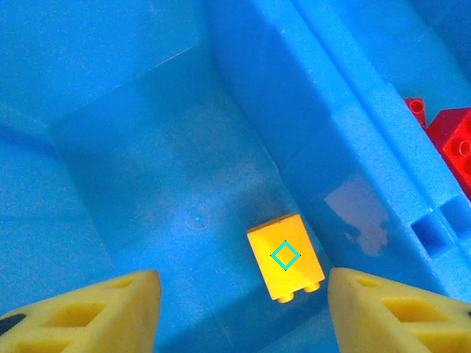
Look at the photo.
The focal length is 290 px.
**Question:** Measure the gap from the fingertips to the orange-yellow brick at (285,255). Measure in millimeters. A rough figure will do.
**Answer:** I'd put it at 71 millimeters.

